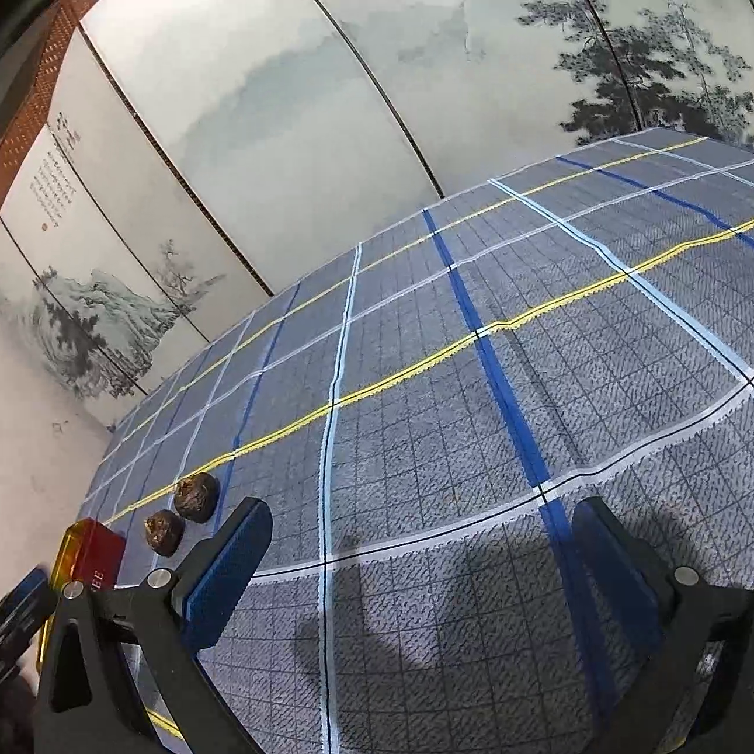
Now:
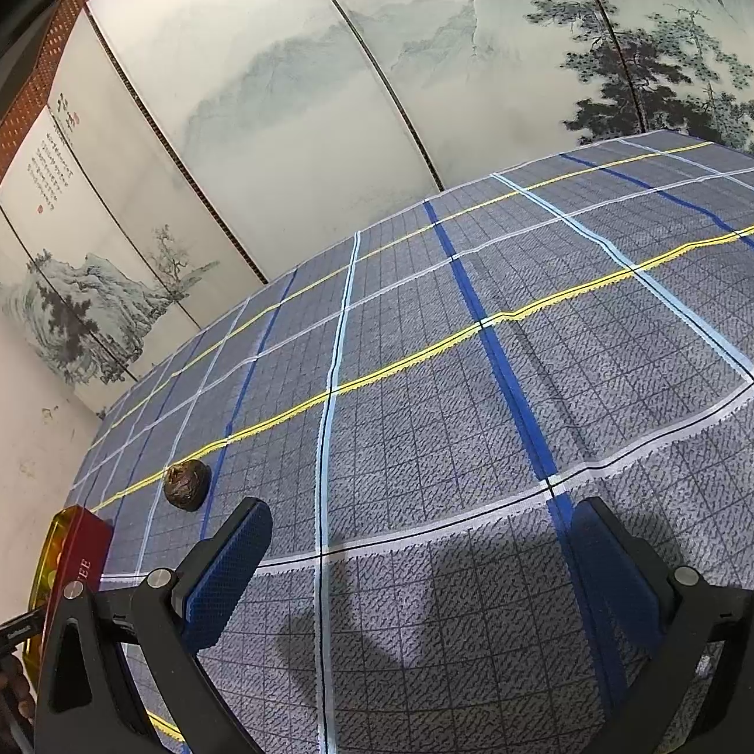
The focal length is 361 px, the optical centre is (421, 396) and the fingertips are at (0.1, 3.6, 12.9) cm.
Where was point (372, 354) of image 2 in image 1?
[373, 365]
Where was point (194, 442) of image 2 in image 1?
[203, 455]
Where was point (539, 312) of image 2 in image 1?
[534, 320]
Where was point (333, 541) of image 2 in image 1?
[336, 549]
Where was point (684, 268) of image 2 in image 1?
[678, 269]
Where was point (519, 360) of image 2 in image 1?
[513, 368]
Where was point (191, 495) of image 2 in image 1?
[201, 507]
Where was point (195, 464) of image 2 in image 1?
[204, 477]
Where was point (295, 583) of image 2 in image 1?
[301, 590]
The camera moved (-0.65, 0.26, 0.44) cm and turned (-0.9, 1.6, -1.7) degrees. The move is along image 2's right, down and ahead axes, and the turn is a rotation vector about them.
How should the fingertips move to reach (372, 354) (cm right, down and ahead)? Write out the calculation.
In image 1: (373, 365)
Lens distortion: small
Without the rotation = (373, 365) rotated by (0.9, -1.6, 1.7) degrees = (364, 358)
Shift in x = 364 - 372 = -8 px, too small to triangulate
Estimated depth: about 23.9 cm
Right of the camera = (x - centre x) * depth / focal length = (372 - 421) * 23.9 / 361 = -3.2 cm
Down from the camera = (y - centre y) * depth / focal length = (354 - 396) * 23.9 / 361 = -2.8 cm
From the fingertips = (right, down, depth) - fingertips = (-3.2, -2.8, 23.9) - (0.1, 3.6, 12.9) = (-3.3, -6.4, 11.0) cm
Is that point where the fingertips would close? no
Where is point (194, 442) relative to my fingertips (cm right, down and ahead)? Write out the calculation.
In image 1: (203, 455)
Lens distortion: too large to triangulate
Estimated depth: about 28.3 cm
Right of the camera: about -21.0 cm
Down from the camera: about 4.3 cm
From the fingertips = (right, down, depth) - fingertips = (-21.0, 4.3, 28.3) - (0.1, 3.6, 12.9) = (-21.1, 0.7, 15.4) cm
Is that point where the fingertips would close? no
